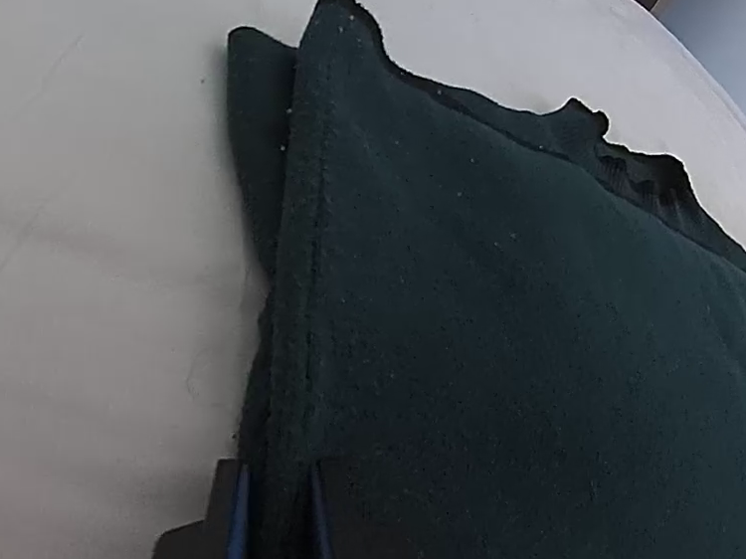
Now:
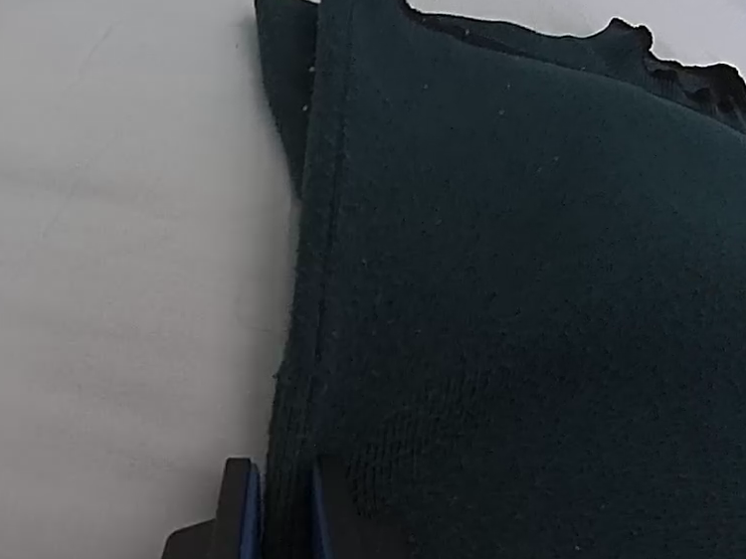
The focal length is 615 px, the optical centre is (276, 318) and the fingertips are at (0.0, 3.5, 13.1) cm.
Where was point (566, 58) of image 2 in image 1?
[525, 134]
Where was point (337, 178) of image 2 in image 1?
[319, 219]
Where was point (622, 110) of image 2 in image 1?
[573, 196]
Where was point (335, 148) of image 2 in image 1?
[317, 190]
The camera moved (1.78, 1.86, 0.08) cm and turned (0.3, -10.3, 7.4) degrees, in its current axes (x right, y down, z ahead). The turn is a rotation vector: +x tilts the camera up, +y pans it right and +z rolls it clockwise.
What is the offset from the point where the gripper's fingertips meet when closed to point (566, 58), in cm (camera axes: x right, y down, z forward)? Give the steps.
In image 1: (525, 134)
Lens distortion: too large to triangulate
Estimated depth ≈ 26.1 cm
Right of the camera ≈ 14.4 cm
Down from the camera ≈ -12.9 cm
Offset = (right, down, depth) − fingertips = (14.4, -12.9, 26.1) − (0.0, 3.5, 13.1) = (14.4, -16.4, 13.0) cm
Between the fingers? no
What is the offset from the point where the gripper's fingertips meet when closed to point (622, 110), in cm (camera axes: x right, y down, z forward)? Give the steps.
In image 1: (573, 196)
Lens distortion: too large to triangulate
Estimated depth ≈ 21.5 cm
Right of the camera ≈ 14.3 cm
Down from the camera ≈ -8.6 cm
Offset = (right, down, depth) − fingertips = (14.3, -8.6, 21.5) − (0.0, 3.5, 13.1) = (14.3, -12.1, 8.4) cm
Between the fingers? no
